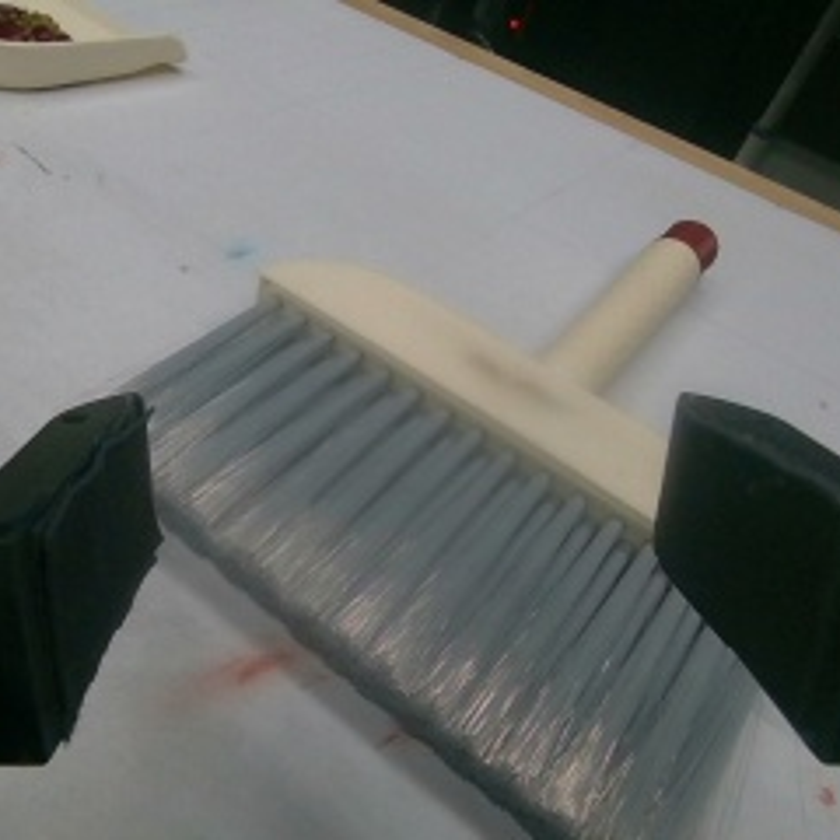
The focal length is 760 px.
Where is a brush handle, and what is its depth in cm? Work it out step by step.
Pixel: (607, 337)
Edge pixels: (613, 282), (657, 327)
Size in the image = √((657 - 613)² + (327 - 282)²) = 63 px
Actual size ≈ 2.1 cm
Depth = focal length · actual size / size in the image = 760 · 2.1 / 63 = 25.3 cm
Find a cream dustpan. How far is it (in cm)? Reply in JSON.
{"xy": [19, 64], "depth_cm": 29.9}
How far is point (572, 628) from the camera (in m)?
0.155
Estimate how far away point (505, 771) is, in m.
0.135
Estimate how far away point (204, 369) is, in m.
0.187
